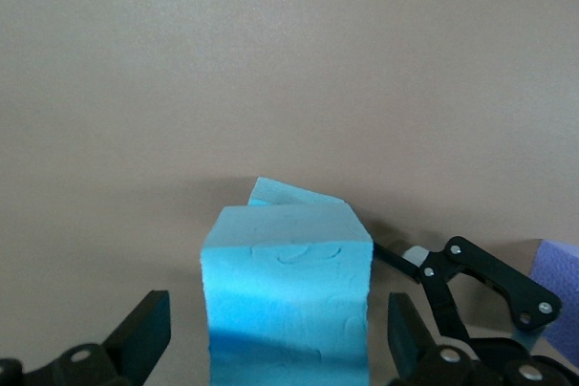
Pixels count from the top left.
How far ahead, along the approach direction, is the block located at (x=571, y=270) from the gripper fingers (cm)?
6.4 centimeters
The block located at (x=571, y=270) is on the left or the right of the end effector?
right
